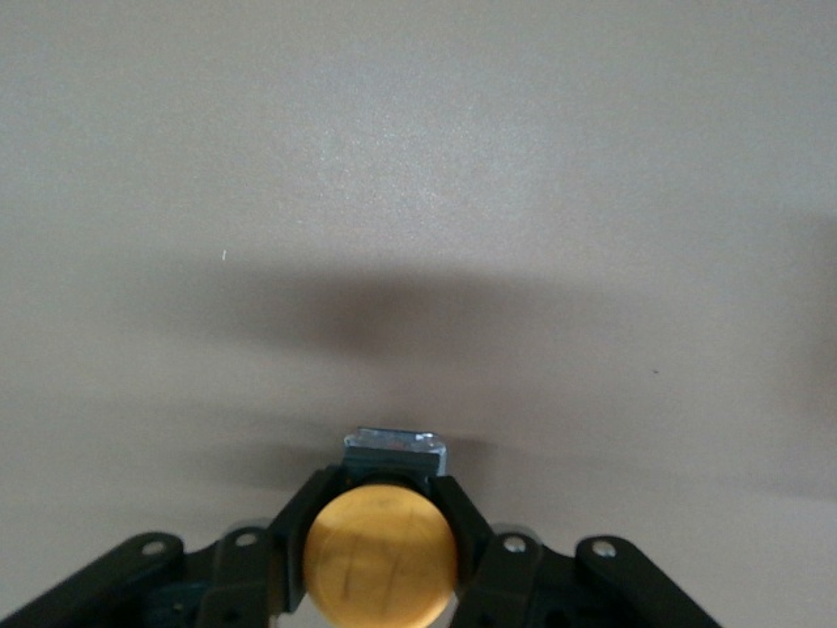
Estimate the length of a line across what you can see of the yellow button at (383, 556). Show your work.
Real size ≈ 3.6 cm
Opposite edges: (304, 556), (455, 556)
Apparent size = 455 - 304 = 151 px
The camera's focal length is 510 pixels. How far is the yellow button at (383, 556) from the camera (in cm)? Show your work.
Distance from the camera = focal length * real size / apparent size = 510 * 3.6 / 151 = 12.2 cm
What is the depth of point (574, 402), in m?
0.199
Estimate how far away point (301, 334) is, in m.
0.194
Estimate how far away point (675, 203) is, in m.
0.187
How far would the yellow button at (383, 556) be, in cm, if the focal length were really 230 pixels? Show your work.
Distance from the camera = focal length * real size / apparent size = 230 * 3.6 / 151 = 5.5 cm
